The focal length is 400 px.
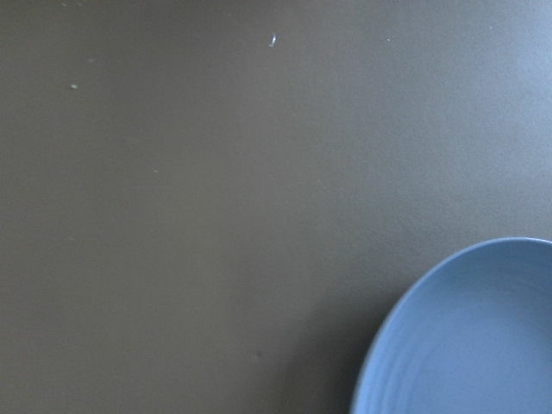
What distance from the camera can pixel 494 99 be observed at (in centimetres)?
29.2

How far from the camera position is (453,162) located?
271 mm

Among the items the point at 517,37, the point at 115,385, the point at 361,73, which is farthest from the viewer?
the point at 517,37

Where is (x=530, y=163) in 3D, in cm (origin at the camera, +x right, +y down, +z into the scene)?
(18.2, -3.3, 28.7)

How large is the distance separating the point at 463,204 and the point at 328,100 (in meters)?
0.113

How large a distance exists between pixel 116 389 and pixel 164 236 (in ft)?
0.256

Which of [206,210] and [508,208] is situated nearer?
[206,210]

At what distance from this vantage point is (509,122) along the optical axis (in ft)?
0.953

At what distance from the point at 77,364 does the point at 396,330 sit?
16.4cm

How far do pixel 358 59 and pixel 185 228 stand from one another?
0.161 m

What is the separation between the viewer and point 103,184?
21.4 centimetres

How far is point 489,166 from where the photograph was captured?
0.911 feet

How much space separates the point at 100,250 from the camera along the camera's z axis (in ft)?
0.679

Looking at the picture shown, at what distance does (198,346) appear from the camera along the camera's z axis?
208mm

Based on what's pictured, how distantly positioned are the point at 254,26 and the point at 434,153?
0.145 metres

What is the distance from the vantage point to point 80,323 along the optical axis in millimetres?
197

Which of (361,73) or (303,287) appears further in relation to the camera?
(361,73)

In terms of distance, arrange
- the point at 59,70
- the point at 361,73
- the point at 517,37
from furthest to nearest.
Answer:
the point at 517,37 > the point at 361,73 > the point at 59,70

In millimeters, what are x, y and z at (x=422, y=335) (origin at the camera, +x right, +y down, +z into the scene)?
(83, 72, 229)

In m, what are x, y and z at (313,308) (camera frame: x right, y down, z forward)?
(0.021, 0.056, 0.227)

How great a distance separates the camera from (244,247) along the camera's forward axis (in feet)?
0.738

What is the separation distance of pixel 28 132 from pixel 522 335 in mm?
308
